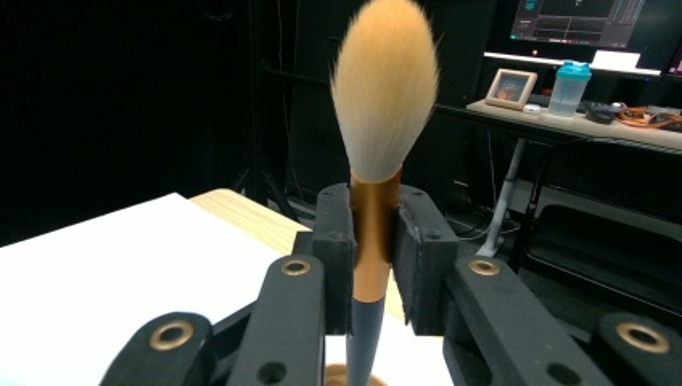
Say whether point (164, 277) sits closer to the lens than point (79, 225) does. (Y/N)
Y
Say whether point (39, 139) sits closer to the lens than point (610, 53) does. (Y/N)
Y
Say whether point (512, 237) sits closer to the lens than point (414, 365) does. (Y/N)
N
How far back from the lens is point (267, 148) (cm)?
Around 160.1 centimeters.
